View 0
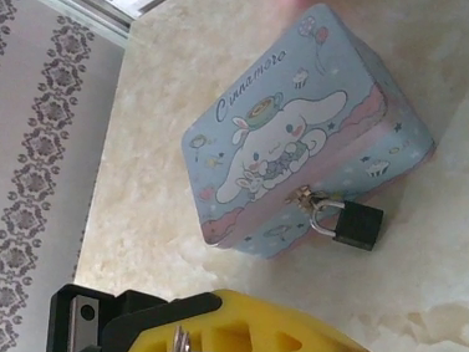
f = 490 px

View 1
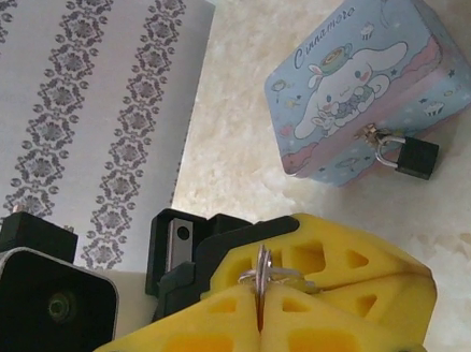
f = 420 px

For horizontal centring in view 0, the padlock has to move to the left.
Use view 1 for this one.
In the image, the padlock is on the right.
